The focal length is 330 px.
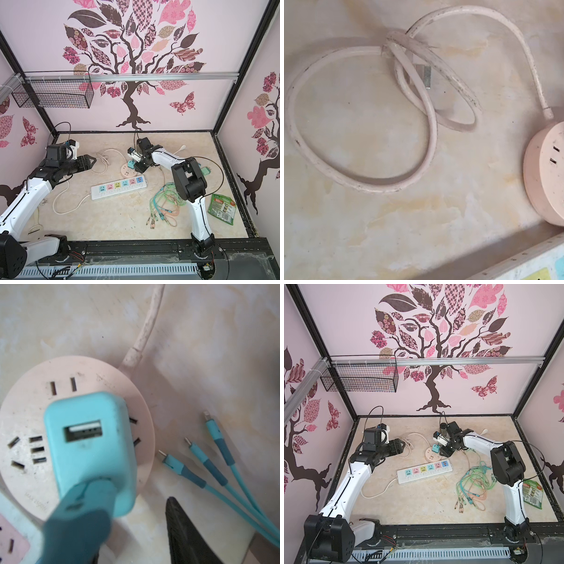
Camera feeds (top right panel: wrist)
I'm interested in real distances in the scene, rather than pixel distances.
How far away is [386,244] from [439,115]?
0.372 ft

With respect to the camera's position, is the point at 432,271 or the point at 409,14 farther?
the point at 409,14

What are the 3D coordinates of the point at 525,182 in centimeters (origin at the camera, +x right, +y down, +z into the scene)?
(10.3, 4.0, 32.4)

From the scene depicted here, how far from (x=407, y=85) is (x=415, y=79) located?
1.5 centimetres

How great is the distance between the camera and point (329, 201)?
286 mm

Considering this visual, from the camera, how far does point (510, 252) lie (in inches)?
12.22

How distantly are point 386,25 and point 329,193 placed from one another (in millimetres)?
148

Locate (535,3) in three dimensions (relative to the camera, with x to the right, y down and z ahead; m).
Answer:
(0.137, -0.158, 0.382)

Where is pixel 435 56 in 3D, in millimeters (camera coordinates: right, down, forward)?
(13, -72, 306)

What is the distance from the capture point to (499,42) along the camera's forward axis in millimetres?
356

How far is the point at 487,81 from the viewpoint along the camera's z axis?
1.122 feet

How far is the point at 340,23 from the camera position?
1.039ft

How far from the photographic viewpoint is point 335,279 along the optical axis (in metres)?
0.276

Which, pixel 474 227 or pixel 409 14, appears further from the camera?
pixel 409 14

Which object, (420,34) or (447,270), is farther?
(420,34)

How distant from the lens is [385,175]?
0.299 metres

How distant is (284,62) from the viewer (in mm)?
300

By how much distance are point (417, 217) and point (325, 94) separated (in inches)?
4.78

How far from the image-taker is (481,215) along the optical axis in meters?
0.311

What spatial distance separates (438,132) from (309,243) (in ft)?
0.418

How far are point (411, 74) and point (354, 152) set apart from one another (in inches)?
3.03
